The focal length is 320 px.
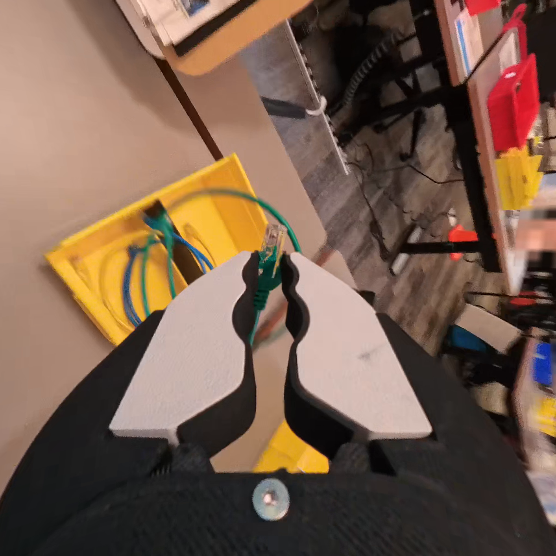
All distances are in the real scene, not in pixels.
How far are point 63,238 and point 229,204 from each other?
0.26 meters

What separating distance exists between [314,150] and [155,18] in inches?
59.20

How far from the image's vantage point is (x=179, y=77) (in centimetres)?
53.1

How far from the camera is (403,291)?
259.1 cm

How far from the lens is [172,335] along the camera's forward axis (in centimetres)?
8.5

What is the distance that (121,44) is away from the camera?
467 mm

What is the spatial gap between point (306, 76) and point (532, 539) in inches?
78.37

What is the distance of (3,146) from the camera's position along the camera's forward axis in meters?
0.38

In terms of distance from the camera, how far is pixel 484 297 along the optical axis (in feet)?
13.13

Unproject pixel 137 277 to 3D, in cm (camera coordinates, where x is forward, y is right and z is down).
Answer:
(49.7, -22.3, -0.3)

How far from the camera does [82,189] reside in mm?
442

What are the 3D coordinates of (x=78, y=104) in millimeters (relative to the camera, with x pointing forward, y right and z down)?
(433, -278, -243)

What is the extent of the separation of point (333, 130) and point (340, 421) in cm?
205.9

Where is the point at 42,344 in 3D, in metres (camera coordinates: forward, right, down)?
(0.417, -0.315, 0.087)

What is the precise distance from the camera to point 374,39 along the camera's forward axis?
1.86 meters

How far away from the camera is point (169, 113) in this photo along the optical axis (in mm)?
521

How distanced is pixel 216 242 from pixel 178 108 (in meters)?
0.23
